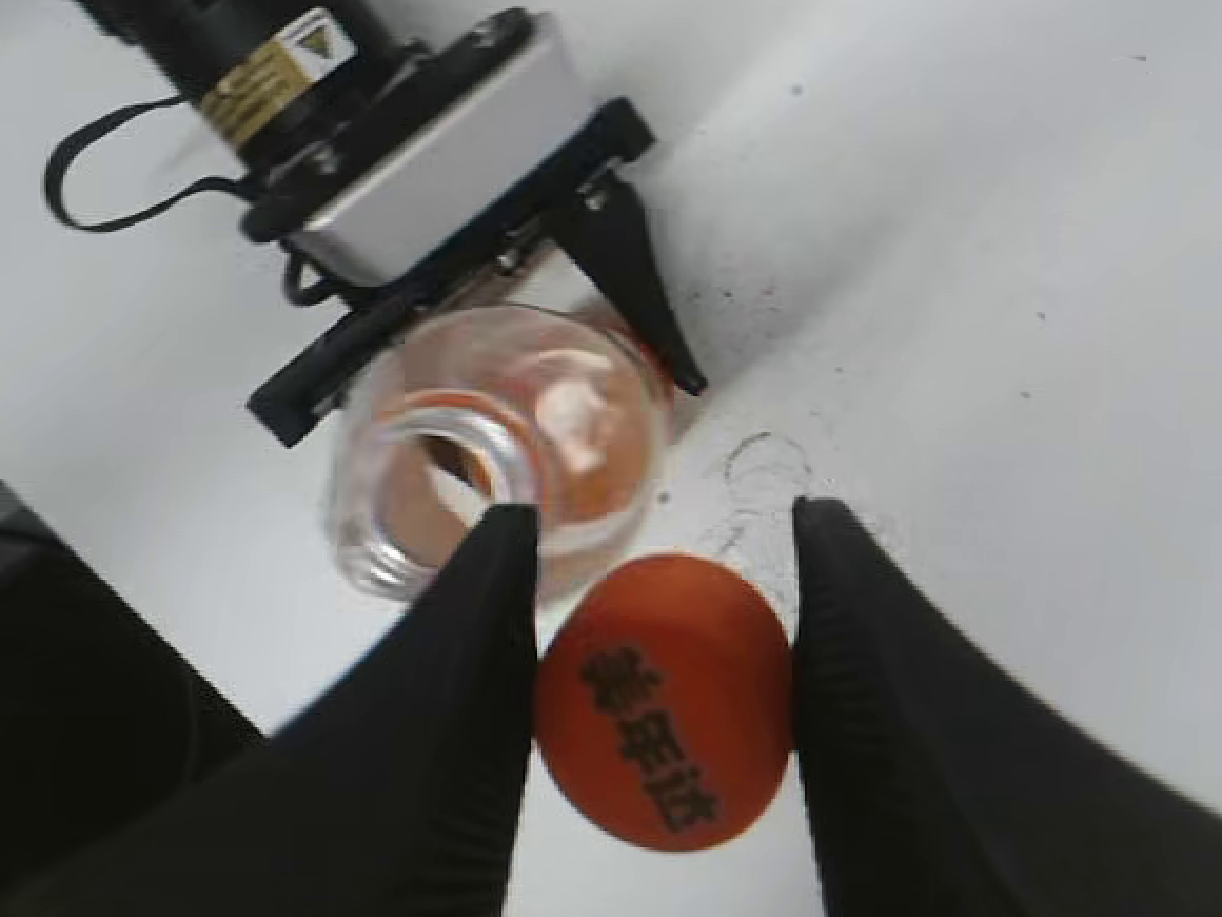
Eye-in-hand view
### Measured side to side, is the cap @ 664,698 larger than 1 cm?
yes

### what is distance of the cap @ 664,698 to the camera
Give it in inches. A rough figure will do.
It's roughly 4 in from the lens.

